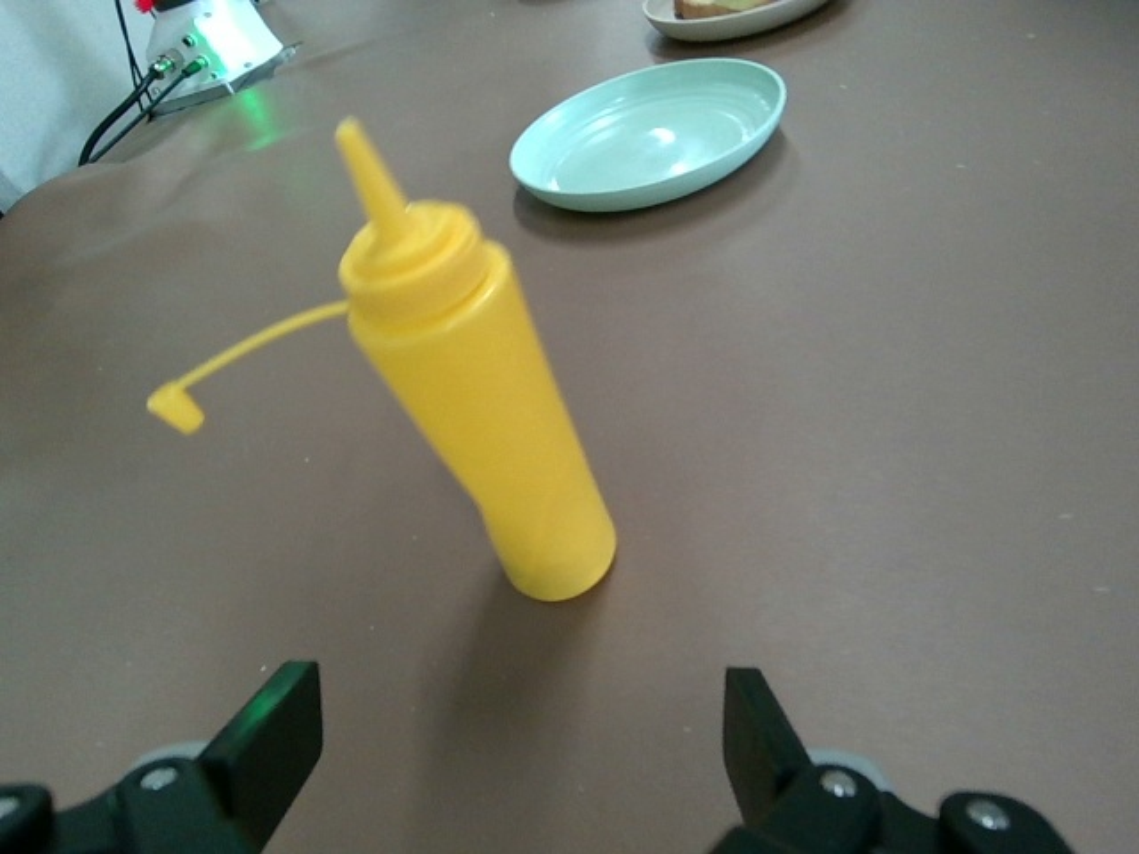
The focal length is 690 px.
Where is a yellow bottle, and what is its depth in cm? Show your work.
Location: (477, 408)
Edges: (397, 399), (529, 314)
Span in pixels = √((529 − 397)² + (399 − 314)²) = 157 px
Actual span ≈ 4.2 cm
Distance = focal length × actual span / span in pixels = 690 × 4.2 / 157 = 18.5 cm
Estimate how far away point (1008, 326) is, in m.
0.30
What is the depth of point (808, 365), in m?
0.31
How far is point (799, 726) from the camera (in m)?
0.21
